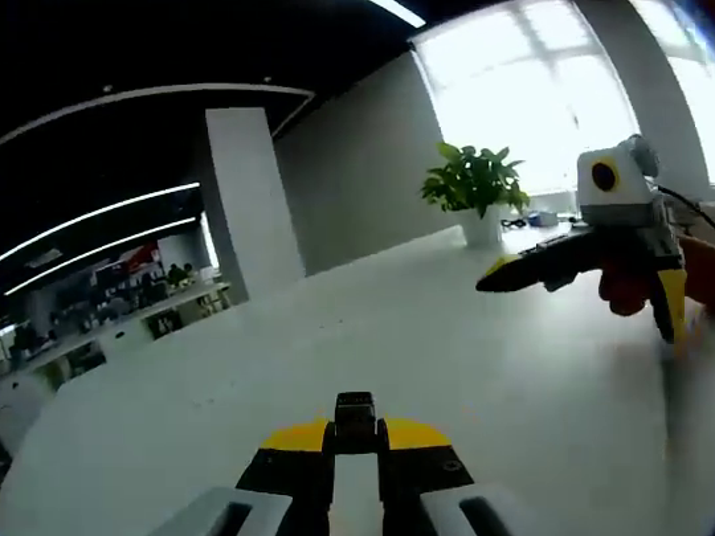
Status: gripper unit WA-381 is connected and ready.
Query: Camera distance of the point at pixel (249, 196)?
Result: Depth: 97.0 inches.
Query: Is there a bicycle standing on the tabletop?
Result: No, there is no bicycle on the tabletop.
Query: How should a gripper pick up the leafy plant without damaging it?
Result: Grip the pot, not the leaves, and keep it upright.
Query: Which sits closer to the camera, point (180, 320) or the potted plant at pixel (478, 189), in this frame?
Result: I'd say the potted plant at pixel (478, 189).
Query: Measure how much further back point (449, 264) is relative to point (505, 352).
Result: Something like 18.1 inches.
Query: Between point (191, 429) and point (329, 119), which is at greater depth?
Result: Point (329, 119) is farther.
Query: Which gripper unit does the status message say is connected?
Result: The connected gripper unit is WA-381.
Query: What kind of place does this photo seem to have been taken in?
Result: It looks like an open indoor office with large windows and a dark ceiling.
